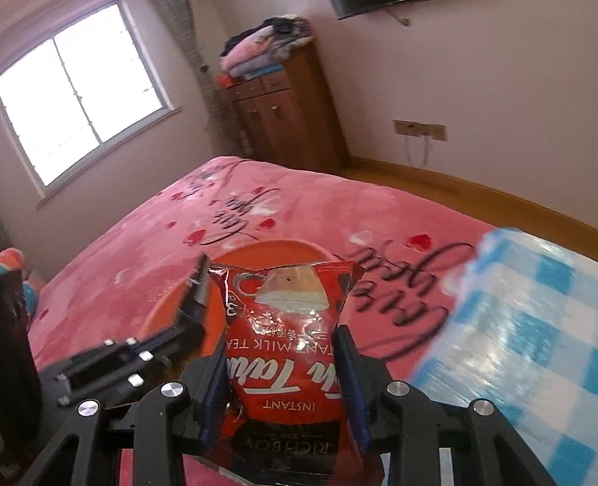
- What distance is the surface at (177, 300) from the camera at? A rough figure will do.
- Roughly 0.3 meters
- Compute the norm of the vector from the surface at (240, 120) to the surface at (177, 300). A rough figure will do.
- Roughly 2.4 meters
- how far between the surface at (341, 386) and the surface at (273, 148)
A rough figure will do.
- Roughly 2.3 meters
